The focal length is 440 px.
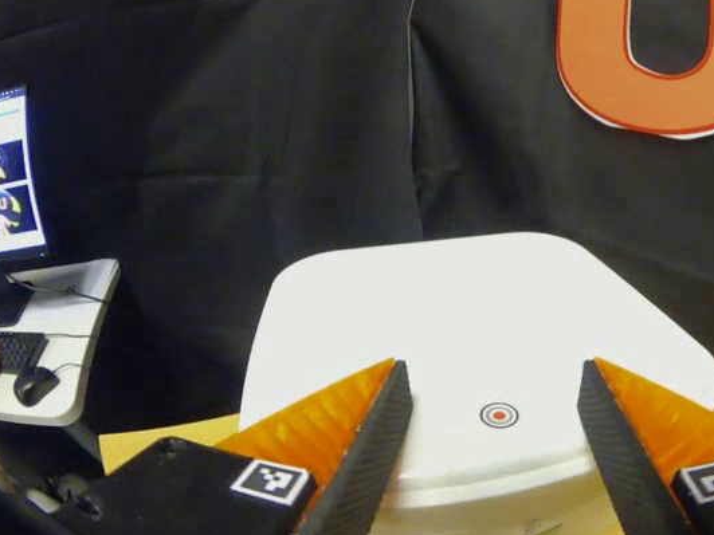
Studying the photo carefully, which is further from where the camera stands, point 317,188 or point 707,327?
point 317,188

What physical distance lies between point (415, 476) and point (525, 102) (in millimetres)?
490

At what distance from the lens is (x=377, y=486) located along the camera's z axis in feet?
0.366

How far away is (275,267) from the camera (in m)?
0.781

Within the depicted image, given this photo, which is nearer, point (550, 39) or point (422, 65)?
point (550, 39)

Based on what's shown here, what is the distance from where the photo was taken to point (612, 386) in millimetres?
116

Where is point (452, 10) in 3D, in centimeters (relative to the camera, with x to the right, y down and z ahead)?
(11.1, -41.7, 50.2)

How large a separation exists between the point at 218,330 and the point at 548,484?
80.3 centimetres

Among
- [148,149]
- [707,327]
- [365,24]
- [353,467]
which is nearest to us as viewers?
[353,467]

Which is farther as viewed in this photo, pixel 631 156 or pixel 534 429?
pixel 631 156

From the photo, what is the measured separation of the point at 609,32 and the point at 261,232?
2.091 ft

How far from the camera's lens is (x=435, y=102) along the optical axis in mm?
610

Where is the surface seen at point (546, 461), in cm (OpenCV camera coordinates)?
(5.8, 8.1, 12.7)

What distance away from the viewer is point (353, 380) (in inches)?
5.88

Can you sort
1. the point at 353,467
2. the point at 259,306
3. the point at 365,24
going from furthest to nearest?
the point at 259,306 → the point at 365,24 → the point at 353,467

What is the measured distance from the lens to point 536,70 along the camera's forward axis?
1.414 feet

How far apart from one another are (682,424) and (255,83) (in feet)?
2.331

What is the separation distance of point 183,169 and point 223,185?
82 mm

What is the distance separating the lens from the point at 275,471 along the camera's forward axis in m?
0.086

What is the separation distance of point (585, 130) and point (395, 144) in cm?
34.5

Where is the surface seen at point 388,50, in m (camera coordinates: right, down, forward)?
(0.029, -0.393, 0.613)

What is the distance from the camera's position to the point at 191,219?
0.737 meters

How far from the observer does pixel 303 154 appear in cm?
68.7
